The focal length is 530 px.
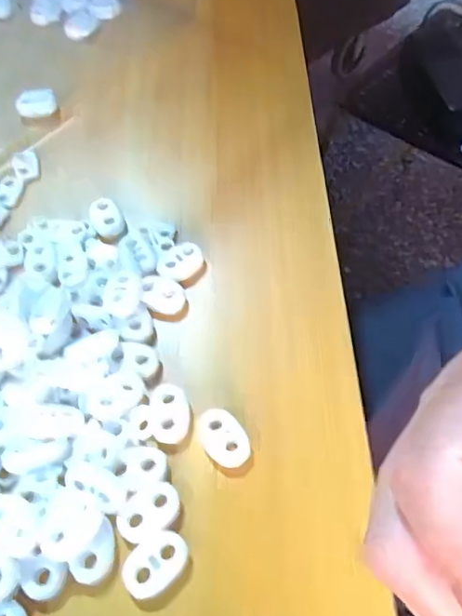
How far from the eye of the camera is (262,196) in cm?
26.5

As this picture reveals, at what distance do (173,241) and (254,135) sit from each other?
0.087m

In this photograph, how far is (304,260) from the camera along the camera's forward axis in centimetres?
24.7

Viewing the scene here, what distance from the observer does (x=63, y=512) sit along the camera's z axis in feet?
0.580

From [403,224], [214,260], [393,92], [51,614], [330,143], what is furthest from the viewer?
[330,143]

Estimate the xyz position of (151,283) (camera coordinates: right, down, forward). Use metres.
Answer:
(-0.034, -0.011, 0.232)

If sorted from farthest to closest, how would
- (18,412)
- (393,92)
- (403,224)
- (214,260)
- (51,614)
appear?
(403,224)
(393,92)
(214,260)
(18,412)
(51,614)

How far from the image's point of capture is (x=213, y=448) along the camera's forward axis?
193 mm

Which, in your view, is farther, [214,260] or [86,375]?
[214,260]

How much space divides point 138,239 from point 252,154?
0.265 ft

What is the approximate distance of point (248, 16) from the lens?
34.2 cm

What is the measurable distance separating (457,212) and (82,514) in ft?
3.048

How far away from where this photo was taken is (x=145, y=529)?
0.178 meters

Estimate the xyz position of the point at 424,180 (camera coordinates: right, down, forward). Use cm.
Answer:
(36.4, -23.8, 100.1)

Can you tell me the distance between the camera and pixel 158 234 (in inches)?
9.85

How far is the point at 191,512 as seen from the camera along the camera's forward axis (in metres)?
0.185

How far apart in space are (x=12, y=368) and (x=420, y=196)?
0.932m

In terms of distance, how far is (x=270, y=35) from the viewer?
33.4 centimetres

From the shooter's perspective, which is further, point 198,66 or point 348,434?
point 198,66

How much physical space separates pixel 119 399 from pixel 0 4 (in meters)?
0.311

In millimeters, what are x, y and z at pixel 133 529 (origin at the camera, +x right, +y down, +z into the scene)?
(-33, 75, 178)

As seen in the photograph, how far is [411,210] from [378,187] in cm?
9.9

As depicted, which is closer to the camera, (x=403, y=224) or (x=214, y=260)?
(x=214, y=260)
